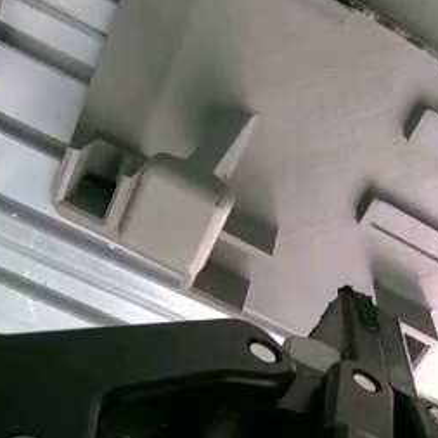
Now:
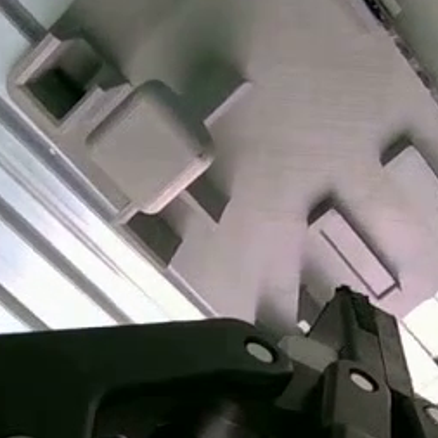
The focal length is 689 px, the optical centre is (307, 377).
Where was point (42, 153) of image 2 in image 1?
[103, 251]
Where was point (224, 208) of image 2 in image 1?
[275, 238]
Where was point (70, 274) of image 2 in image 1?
hidden
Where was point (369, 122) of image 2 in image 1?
[379, 104]
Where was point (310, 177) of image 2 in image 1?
[344, 178]
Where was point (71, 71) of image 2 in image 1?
[100, 172]
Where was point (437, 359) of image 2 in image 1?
out of view
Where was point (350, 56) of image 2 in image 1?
[338, 51]
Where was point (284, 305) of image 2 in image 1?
hidden
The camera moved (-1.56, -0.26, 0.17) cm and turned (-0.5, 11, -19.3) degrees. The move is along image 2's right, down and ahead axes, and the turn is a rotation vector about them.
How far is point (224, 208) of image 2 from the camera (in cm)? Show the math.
In image 1: (275, 238)
Lens distortion: small
Without the rotation = (275, 238) rotated by (0.5, -11, 19.3) degrees = (193, 204)
Shift in x = 193 − 224 = -31 px
Pixels from centre = 193 − 307 = -114 px
Depth = (focal length × move right − pixels from centre × move ahead) ÷ shift = (689 × (-1.56) − (-114) × 0.17) ÷ (-31) = (-1074.84 − (-19.38)) ÷ (-31) = -1055.46 ÷ (-31) = 34.0 cm
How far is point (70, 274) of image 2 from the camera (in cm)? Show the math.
In image 1: hidden, so can't triangulate
Depth by eye ≈ 37.3 cm
